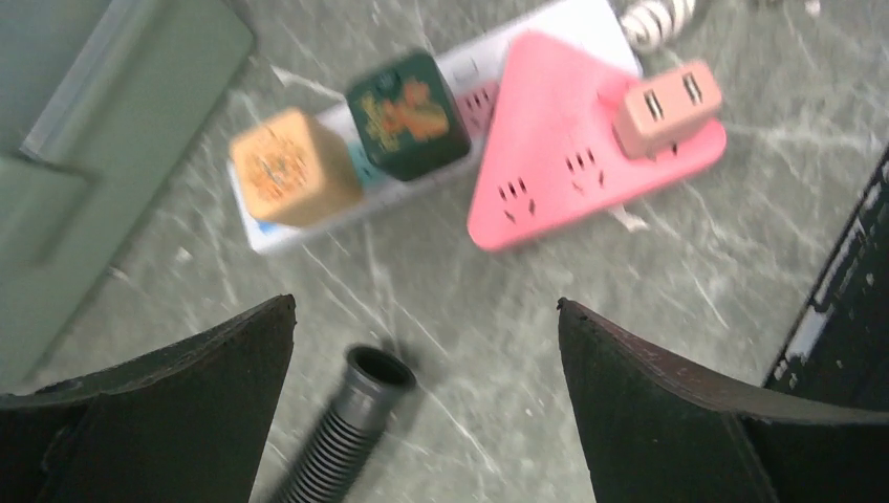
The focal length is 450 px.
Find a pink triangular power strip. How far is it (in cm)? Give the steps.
Position in the image: (557, 173)
Edge pixels: (489, 136), (674, 181)
Apparent size = sqrt((674 - 489)^2 + (181 - 136)^2) = 190 px
Real size: about 10.9 cm
Distance = focal length * real size / apparent size = 450 * 10.9 / 190 = 25.8 cm
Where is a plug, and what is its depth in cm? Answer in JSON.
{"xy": [671, 104], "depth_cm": 20.7}
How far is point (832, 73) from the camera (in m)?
0.28
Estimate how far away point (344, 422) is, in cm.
29.7
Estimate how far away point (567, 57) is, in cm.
26.5
